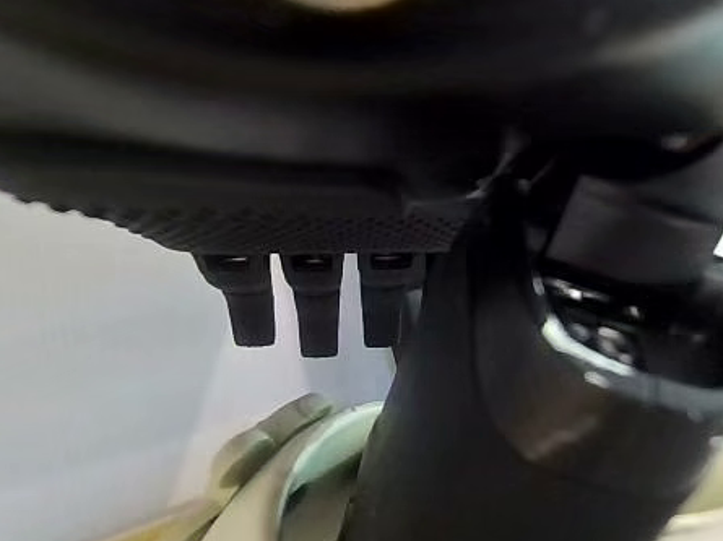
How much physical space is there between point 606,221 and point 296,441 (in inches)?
5.13

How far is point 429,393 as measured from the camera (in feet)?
0.23

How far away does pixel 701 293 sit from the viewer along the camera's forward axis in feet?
0.21

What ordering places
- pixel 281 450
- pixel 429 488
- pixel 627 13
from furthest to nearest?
pixel 281 450
pixel 429 488
pixel 627 13

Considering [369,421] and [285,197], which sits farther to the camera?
[369,421]

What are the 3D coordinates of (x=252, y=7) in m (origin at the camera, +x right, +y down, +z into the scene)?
(-0.010, -0.025, 0.048)

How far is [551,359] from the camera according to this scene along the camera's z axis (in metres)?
0.06

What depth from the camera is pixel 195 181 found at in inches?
2.46

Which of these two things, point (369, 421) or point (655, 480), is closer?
point (655, 480)

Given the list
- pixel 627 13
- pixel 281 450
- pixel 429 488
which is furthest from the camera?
pixel 281 450

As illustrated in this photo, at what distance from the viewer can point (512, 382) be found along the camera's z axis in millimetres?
60

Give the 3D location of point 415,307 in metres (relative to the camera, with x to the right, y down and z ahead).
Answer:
(0.015, 0.010, 0.132)

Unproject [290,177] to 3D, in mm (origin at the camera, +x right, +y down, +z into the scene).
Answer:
(-9, -11, 62)

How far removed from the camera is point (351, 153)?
5.9 centimetres

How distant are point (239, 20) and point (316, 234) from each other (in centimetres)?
4.0

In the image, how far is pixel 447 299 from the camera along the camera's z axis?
0.240 ft

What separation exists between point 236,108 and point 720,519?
9.7 centimetres

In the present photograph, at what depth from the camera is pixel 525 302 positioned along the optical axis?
60mm

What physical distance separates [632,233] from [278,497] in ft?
0.36

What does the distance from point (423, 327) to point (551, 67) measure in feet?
0.14

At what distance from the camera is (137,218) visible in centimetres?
7.4

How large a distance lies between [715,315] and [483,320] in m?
0.03

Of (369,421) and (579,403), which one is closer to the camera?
(579,403)
